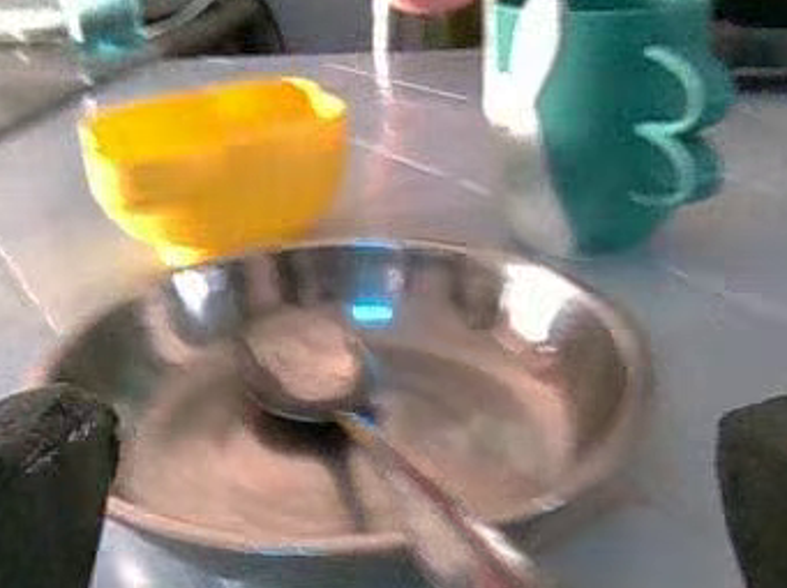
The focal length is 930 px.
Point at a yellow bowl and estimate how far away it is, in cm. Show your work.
Pixel: (213, 171)
Opposite edges: (95, 196), (344, 146)
Span in the image = sqrt((344 - 95)^2 + (196 - 146)^2) = 254 px
Physical span: about 9.8 cm
Distance = focal length * physical span / span in the image = 930 * 9.8 / 254 = 35.9 cm
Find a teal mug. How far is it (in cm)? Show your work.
Pixel: (603, 74)
Opposite edges: (496, 129), (730, 100)
Span in the image = sqrt((730 - 496)^2 + (129 - 100)^2) = 236 px
Physical span: about 8.5 cm
Distance = focal length * physical span / span in the image = 930 * 8.5 / 236 = 33.5 cm
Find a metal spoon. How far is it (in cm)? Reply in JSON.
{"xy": [305, 370], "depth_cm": 28.0}
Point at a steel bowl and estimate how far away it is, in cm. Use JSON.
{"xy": [511, 374], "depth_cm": 27.3}
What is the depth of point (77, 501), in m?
0.09
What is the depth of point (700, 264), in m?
0.37
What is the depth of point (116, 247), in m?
0.42
